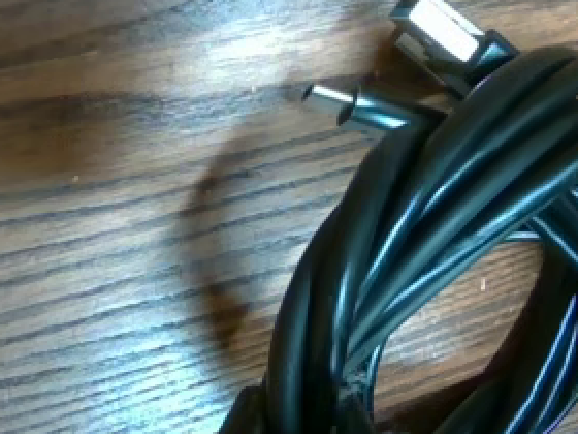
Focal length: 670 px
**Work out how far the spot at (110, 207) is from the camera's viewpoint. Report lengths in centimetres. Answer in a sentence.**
It's about 12.1 cm away.

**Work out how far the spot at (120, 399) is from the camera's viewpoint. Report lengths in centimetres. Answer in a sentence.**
It's about 13.5 cm away.

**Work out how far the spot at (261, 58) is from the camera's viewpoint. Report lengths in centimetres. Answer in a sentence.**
It's about 11.9 cm away.

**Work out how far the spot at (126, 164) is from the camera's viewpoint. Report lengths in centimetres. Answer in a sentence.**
It's about 11.9 cm away.

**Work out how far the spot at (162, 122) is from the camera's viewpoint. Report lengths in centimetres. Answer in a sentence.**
It's about 11.8 cm away.

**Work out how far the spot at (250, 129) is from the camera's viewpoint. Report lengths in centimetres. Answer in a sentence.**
It's about 12.3 cm away.

